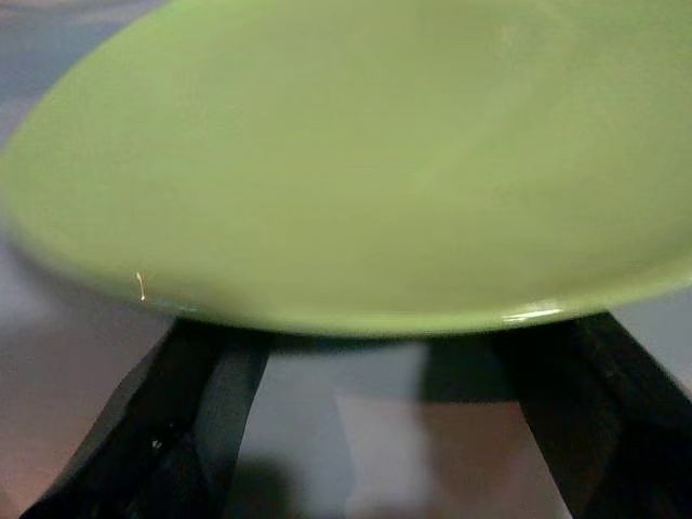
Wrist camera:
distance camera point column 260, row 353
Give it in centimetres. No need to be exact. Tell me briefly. Somewhere near 9 cm.
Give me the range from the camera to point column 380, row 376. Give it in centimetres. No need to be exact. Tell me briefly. Maybe 9 cm.
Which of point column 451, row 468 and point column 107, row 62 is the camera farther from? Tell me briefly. Point column 107, row 62 is the more distant one.
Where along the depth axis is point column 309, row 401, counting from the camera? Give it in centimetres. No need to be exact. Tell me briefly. 9 cm from the camera.
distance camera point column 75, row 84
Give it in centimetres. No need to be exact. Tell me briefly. It's 14 cm away.
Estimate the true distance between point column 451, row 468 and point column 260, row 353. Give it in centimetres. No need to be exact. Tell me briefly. Best guess: 4 cm.
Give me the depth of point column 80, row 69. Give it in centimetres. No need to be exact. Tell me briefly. The camera is 14 cm from point column 80, row 69.
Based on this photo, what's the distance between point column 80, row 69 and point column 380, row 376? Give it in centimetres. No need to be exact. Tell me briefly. Just about 14 cm.
